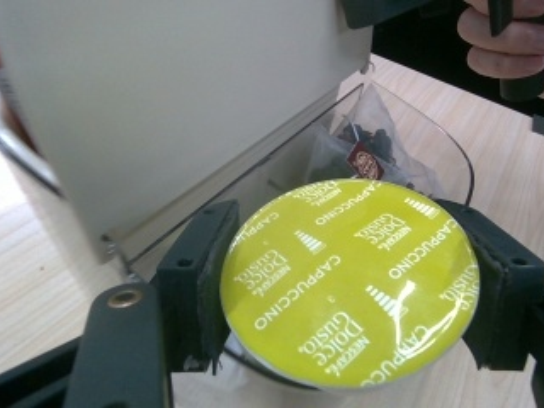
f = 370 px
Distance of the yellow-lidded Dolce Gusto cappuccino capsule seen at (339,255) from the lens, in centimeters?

7.7

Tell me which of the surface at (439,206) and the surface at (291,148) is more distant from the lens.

surface at (291,148)

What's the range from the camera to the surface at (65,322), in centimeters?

21.7

